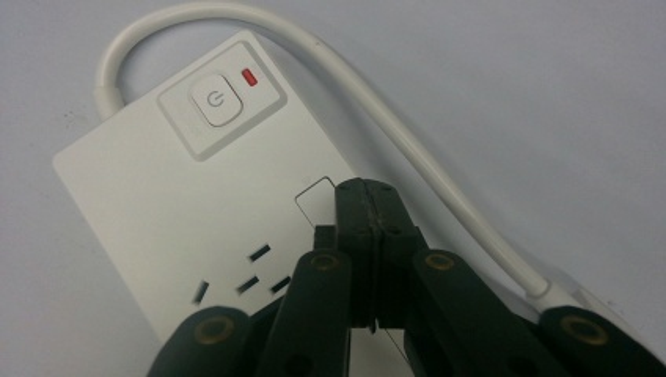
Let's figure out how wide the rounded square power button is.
13mm
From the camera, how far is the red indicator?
118mm
